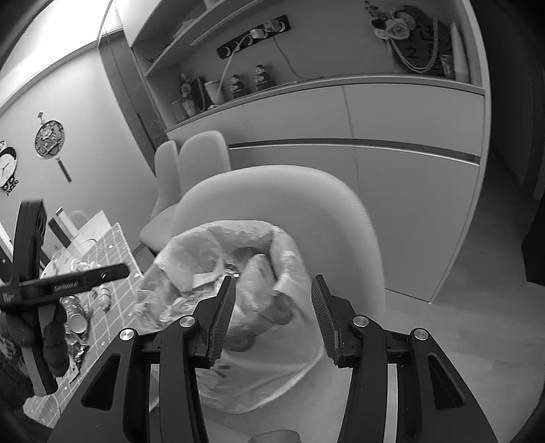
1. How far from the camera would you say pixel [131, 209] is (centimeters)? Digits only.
191.4
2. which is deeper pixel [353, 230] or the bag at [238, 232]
bag at [238, 232]
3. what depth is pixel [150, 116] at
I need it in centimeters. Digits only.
125.1
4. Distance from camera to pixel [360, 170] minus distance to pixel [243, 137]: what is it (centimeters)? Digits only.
-22.7
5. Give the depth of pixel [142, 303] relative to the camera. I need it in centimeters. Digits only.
21.3
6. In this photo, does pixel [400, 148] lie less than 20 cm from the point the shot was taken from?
no
